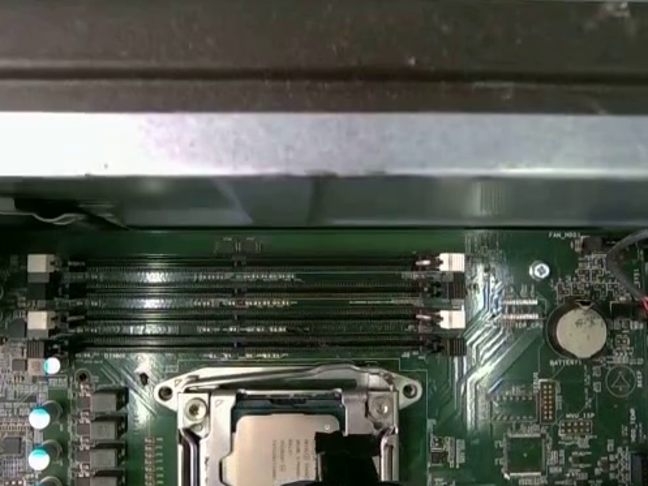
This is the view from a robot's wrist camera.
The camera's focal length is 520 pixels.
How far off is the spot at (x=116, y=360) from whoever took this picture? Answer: 19.5 centimetres
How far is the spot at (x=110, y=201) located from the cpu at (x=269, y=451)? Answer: 10.5 centimetres
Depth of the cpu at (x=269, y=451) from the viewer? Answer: 18.8 centimetres
